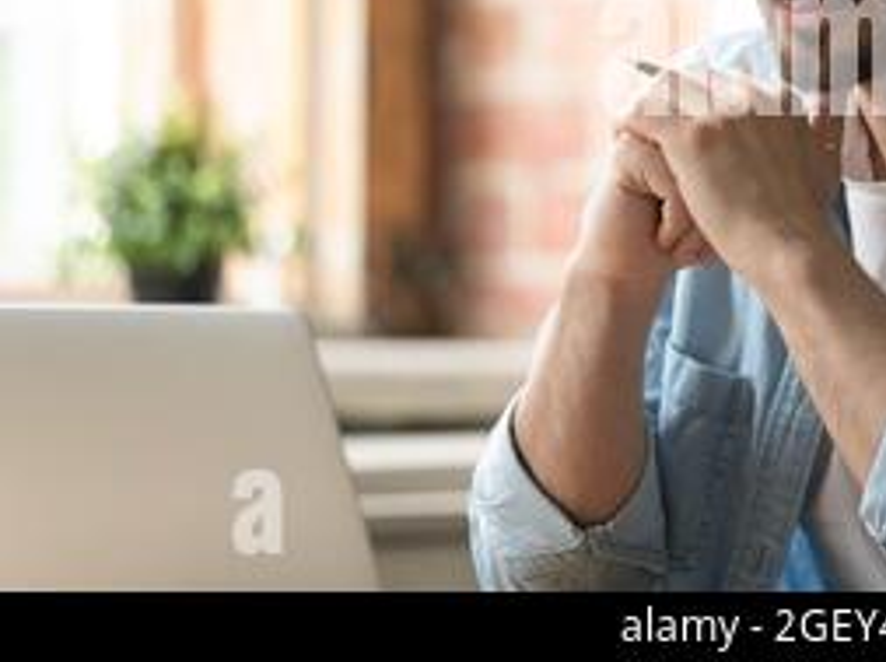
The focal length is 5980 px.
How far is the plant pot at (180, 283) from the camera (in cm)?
520.9
